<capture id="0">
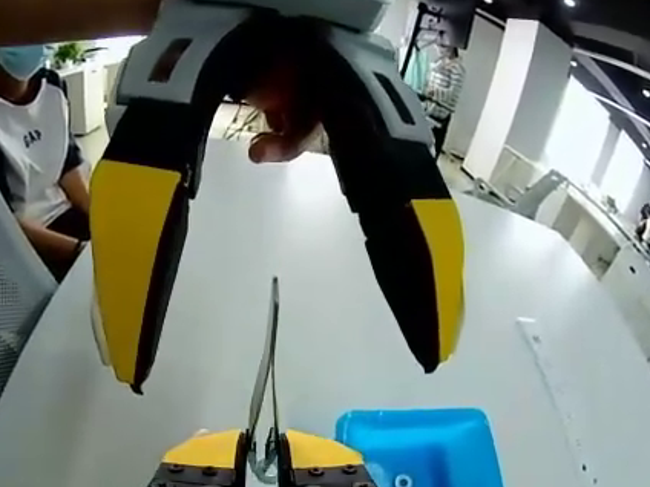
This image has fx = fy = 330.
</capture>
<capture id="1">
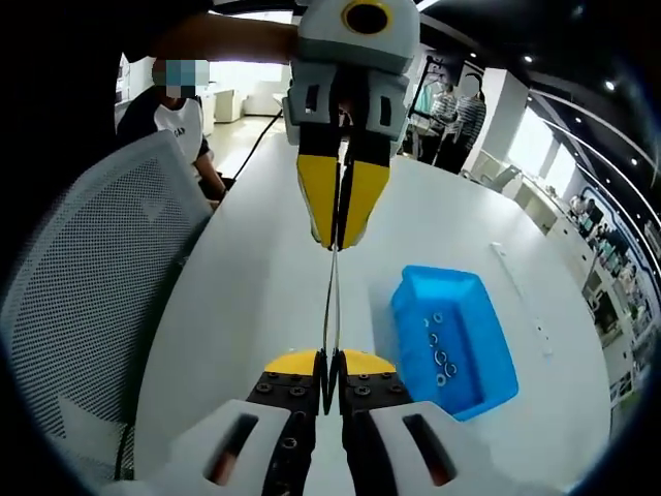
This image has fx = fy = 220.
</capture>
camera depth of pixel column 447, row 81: 1153 mm
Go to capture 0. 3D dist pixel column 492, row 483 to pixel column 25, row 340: 406 mm
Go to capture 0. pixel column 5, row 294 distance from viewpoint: 177 mm
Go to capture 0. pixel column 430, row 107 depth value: 2025 mm
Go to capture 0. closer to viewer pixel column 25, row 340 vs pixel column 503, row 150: pixel column 25, row 340
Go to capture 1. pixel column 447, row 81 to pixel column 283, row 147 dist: 1627 mm
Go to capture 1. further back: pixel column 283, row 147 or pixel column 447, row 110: pixel column 447, row 110
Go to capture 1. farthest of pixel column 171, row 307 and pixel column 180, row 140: pixel column 180, row 140
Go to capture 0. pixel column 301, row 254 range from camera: 382 mm
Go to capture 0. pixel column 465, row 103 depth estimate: 3799 mm
